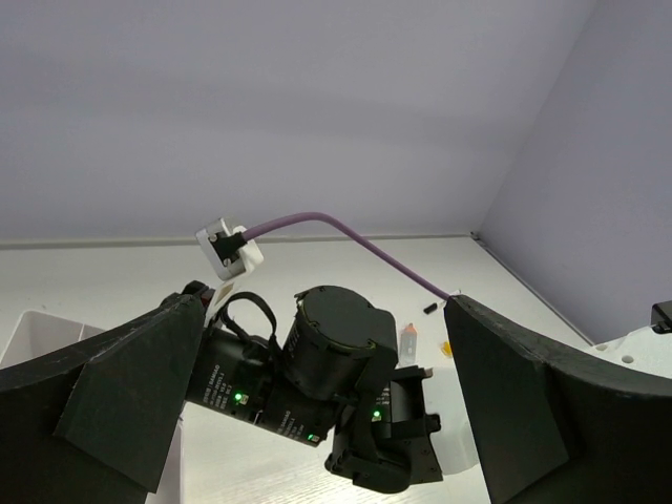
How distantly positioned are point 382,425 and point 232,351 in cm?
11.8

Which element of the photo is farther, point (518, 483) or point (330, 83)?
point (330, 83)

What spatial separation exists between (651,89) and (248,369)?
0.879 meters

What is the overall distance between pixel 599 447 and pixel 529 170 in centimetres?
104.3

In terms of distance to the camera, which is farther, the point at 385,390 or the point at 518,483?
the point at 385,390

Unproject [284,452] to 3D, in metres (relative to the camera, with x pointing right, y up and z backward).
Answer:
(-0.064, -0.224, -0.471)

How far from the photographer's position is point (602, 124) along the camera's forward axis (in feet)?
2.719

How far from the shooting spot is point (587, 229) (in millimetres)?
870

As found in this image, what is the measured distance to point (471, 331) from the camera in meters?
0.125

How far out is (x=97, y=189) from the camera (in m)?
0.659

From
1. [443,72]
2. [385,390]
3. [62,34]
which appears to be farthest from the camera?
[443,72]

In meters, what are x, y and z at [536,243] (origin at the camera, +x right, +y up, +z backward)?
(0.473, 0.036, -0.982)

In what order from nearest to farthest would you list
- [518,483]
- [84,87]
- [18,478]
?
[18,478]
[518,483]
[84,87]

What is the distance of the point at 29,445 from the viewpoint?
69 millimetres

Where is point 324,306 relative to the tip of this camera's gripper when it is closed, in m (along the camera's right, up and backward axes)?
(-0.003, -0.014, -0.111)

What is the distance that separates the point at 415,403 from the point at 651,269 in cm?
71.4

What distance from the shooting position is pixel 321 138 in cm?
76.8

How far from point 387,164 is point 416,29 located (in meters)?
0.255

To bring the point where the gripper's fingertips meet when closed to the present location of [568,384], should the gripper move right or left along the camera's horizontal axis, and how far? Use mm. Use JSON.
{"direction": "right", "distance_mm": 46}

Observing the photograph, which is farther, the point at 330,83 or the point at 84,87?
the point at 330,83

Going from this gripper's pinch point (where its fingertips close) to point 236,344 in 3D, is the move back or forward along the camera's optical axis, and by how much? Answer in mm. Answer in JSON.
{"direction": "forward", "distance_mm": 133}

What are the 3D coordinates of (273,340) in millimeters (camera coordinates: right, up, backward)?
(-45, -56, -280)

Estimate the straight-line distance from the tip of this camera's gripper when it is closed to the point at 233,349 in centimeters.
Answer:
15.2

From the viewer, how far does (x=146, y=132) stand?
0.639 meters

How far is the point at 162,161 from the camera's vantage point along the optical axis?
67.5cm

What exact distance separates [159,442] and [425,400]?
22.1cm

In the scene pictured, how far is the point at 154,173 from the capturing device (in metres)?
0.682
